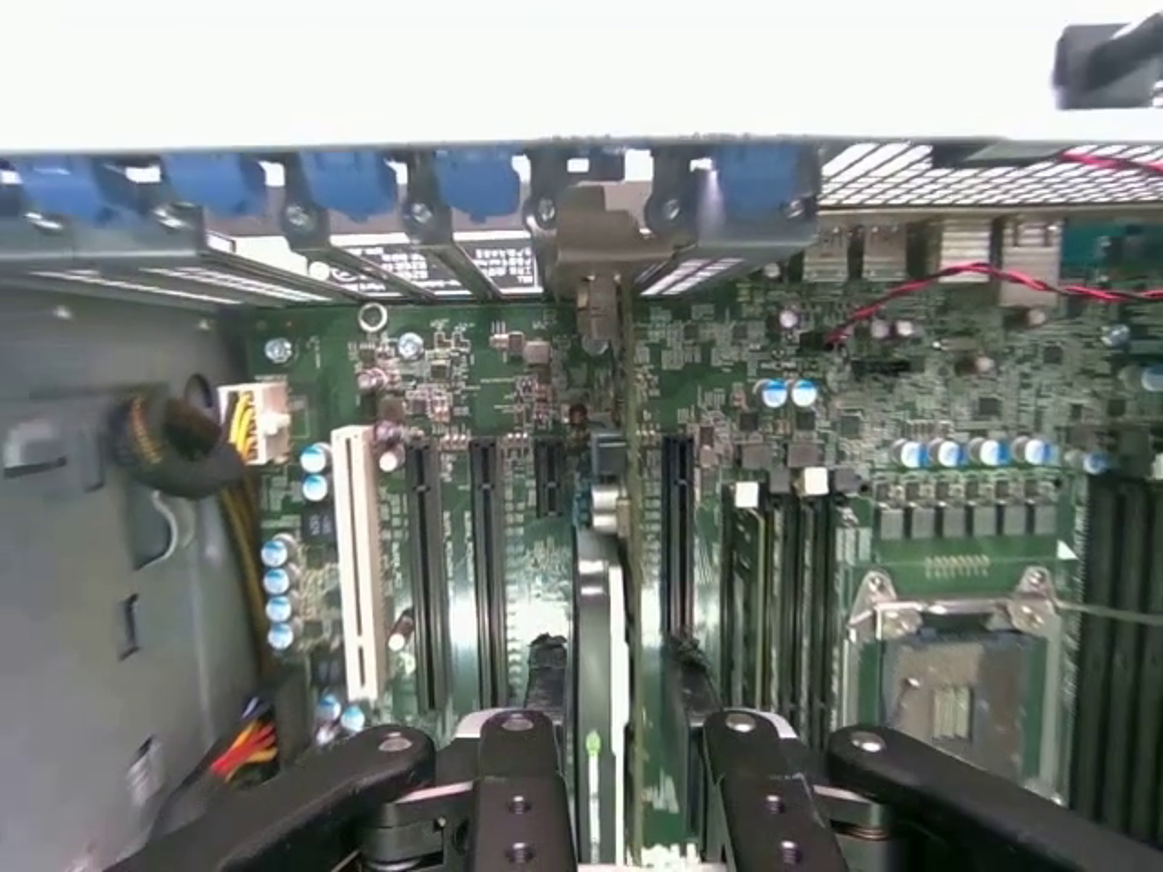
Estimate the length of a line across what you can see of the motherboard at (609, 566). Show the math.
Physical span ≈ 27.3 cm
Edge pixels: (267, 605), (1091, 513)
Span in the image = √((1091 - 267)² + (605 - 513)²) = 829 px
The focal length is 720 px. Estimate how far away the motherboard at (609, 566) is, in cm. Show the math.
Depth = focal length × physical span / span in the image = 720 × 27.3 / 829 = 23.7 cm
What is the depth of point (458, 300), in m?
0.223
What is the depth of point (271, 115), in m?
0.075
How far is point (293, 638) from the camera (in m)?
0.231
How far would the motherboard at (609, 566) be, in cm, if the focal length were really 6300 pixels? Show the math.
Depth = focal length × physical span / span in the image = 6300 × 27.3 / 829 = 207.5 cm
